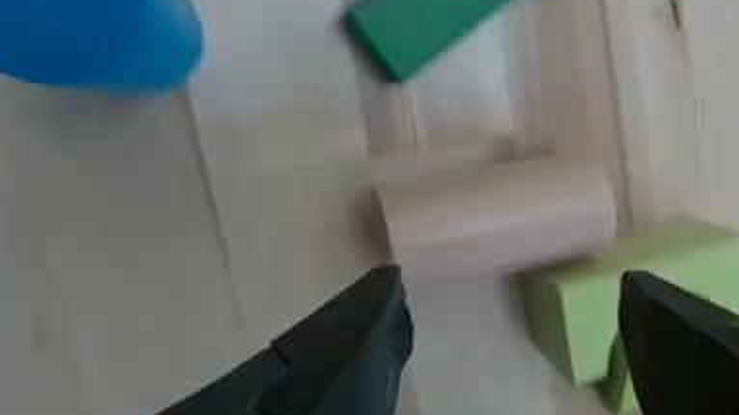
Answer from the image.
camera to the spot at (112, 29) distance pls 4.3 in
Which one's further back, the tan cylinder near (492, 215) or the spot at (520, 323)? the spot at (520, 323)
How far off is the spot at (325, 120) from whoever took this picture? 6.9 in
What's nearer the camera in this picture, the spot at (548, 319) or the spot at (327, 385)? the spot at (327, 385)
Compared with the spot at (317, 62), is the spot at (377, 404) farther from the camera? no
Distance from the spot at (520, 323) to the tan cylinder near (492, 215)? 2.0 in
Could you work out the distance between the spot at (325, 120) and the spot at (377, 404)? 4.0 in
